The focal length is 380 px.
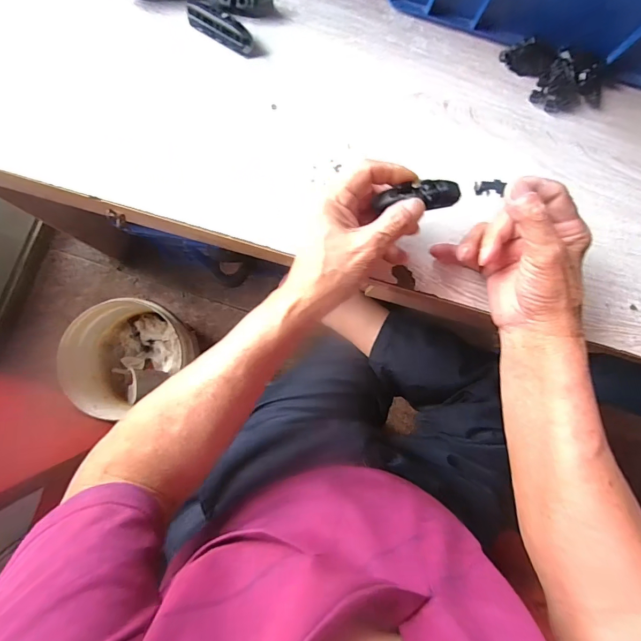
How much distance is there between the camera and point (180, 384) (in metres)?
0.313

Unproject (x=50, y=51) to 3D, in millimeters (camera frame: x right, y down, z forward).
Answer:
(-263, -262, 365)

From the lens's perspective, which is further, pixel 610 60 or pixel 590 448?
pixel 610 60

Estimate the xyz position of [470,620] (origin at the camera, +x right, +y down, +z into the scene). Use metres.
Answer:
(0.093, 0.185, 0.243)

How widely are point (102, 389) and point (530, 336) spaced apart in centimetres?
92.6

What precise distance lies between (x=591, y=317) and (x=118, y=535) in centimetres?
44.6

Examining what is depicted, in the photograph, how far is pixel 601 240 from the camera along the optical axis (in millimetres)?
390

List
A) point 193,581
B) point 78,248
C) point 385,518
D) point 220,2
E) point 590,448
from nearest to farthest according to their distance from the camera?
point 193,581, point 590,448, point 385,518, point 220,2, point 78,248

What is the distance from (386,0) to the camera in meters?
0.390

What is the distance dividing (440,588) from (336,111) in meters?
0.410

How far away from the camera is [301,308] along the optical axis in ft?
0.965

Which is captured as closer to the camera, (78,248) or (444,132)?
(444,132)

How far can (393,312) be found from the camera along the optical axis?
576 millimetres

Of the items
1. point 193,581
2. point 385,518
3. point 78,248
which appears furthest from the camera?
point 78,248

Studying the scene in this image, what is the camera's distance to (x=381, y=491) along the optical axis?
0.348m

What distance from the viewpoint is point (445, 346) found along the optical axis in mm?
555

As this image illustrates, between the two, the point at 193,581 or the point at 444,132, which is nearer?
the point at 193,581

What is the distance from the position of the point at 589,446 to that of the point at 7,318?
1.304 metres

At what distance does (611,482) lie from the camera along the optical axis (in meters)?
0.279

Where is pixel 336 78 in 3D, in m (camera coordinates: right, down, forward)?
(0.016, -0.246, 0.380)

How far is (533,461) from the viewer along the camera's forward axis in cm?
31.0

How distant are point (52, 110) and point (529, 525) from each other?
0.568 metres

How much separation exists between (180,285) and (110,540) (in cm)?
91.6
